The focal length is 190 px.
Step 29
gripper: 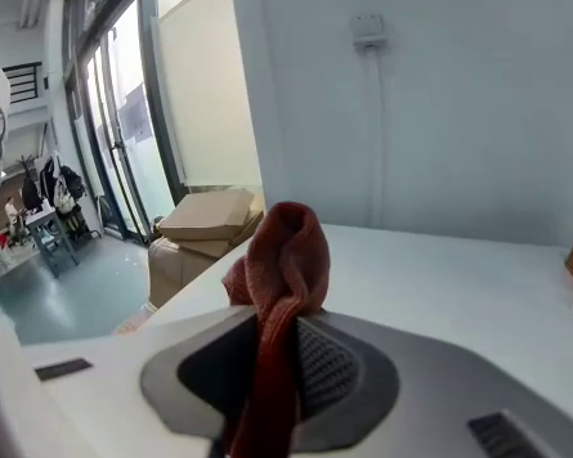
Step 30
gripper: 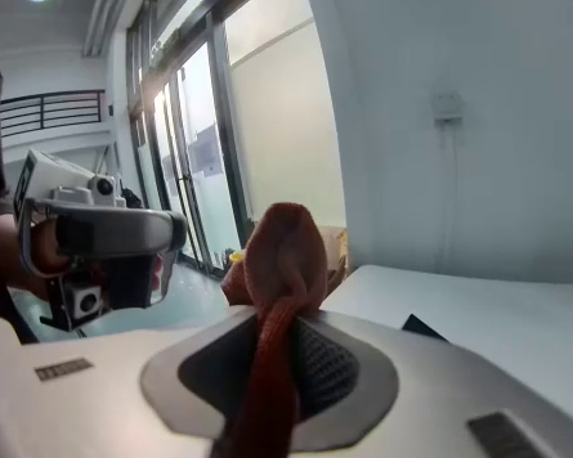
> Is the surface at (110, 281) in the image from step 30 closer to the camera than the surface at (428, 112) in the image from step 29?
Yes.
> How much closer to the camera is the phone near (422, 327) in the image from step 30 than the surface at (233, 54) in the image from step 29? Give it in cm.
43.4 cm.
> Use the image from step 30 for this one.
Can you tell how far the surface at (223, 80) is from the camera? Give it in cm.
116.4 cm.
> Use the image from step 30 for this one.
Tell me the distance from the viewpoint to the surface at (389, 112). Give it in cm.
52.1 cm.
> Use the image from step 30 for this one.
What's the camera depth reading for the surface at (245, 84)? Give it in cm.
112.8 cm.
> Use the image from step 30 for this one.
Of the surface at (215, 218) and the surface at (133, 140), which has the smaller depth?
The surface at (215, 218).
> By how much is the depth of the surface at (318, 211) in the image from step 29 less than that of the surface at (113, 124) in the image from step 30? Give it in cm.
167.4 cm.
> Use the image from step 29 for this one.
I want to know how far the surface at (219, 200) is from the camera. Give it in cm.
57.9 cm.
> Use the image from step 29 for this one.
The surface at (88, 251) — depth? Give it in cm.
182.5 cm.
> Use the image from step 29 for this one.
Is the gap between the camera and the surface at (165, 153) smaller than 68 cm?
No.
